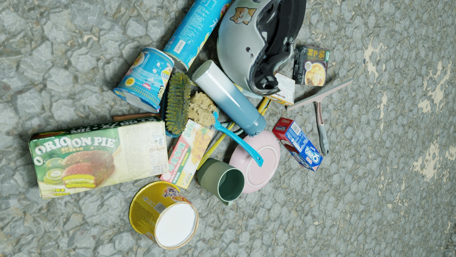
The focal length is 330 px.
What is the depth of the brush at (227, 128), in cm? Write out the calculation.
Edges: (198, 96), (198, 169)
Actual size across the view ≈ 17.6 cm
Size in pixels = 169 − 96 = 73 px
Depth = focal length × actual size / size in pixels = 330 × 17.6 / 73 = 79.6 cm
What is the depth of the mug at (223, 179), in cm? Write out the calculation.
Edges: (202, 165), (241, 193)
Actual size across the view ≈ 12.1 cm
Size in pixels = √((241 − 202)² + (193 − 165)²) = 48 px
Depth = focal length × actual size / size in pixels = 330 × 12.1 / 48 = 83.2 cm
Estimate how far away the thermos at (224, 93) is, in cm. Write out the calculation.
Edges: (199, 67), (262, 131)
Actual size across the view ≈ 21.6 cm
Size in pixels = √((262 − 199)² + (131 − 67)²) = 90 px
Depth = focal length × actual size / size in pixels = 330 × 21.6 / 90 = 79.2 cm
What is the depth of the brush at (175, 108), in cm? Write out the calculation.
Edges: (179, 71), (172, 137)
Actual size across the view ≈ 14.6 cm
Size in pixels = √((179 − 172)² + (137 − 71)²) = 66 px
Depth = focal length × actual size / size in pixels = 330 × 14.6 / 66 = 73.0 cm
